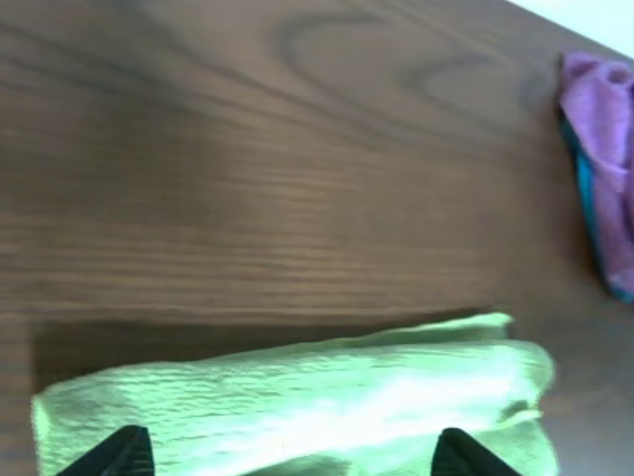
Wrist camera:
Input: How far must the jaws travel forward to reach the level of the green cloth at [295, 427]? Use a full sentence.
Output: To be level with the green cloth at [295, 427], the gripper must still advance 9.2 centimeters.
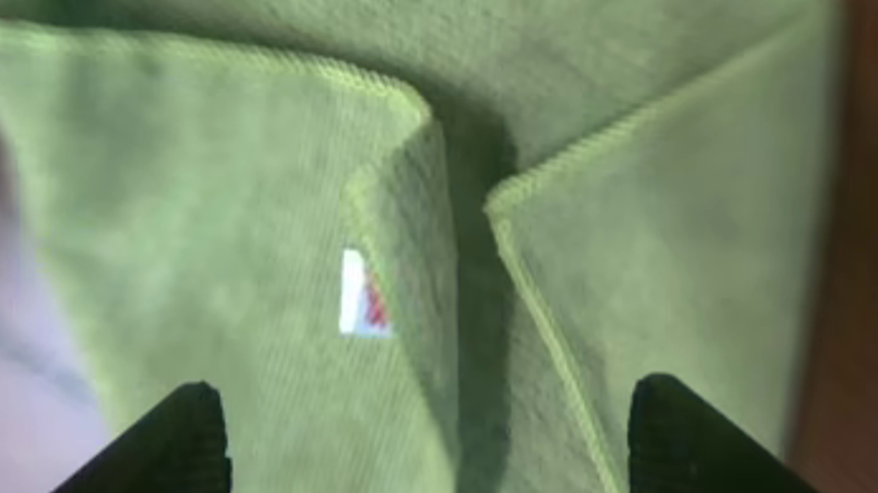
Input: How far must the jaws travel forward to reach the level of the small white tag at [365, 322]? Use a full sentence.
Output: To be level with the small white tag at [365, 322], the gripper must still advance 10.8 centimeters.
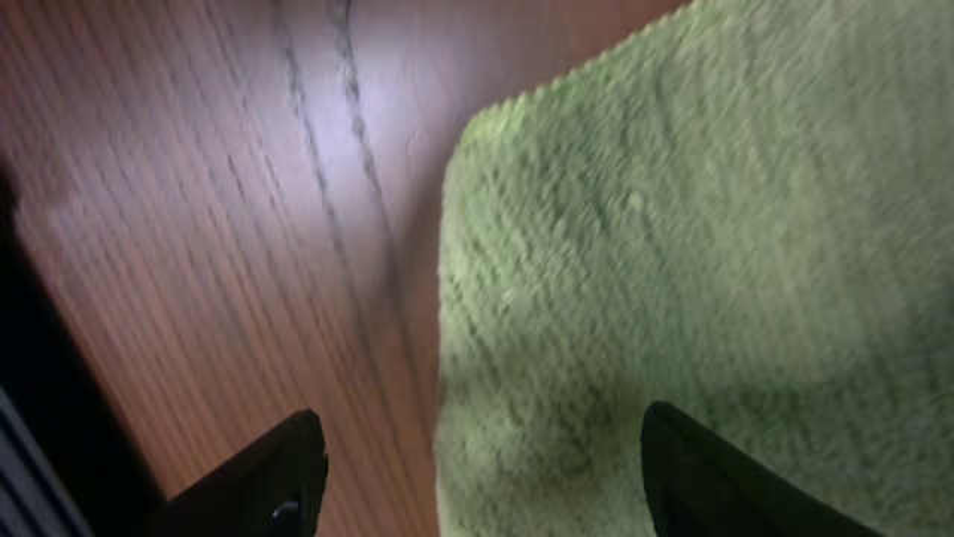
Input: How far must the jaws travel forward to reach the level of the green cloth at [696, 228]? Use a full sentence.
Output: To be level with the green cloth at [696, 228], the gripper must still advance 1.7 centimeters.
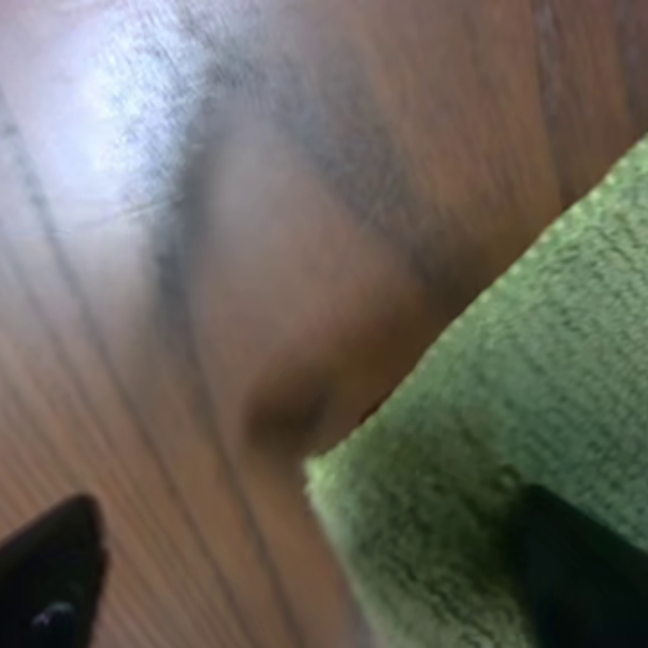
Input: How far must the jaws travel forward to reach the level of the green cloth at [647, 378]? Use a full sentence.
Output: To be level with the green cloth at [647, 378], the gripper must still advance 0.7 centimeters.
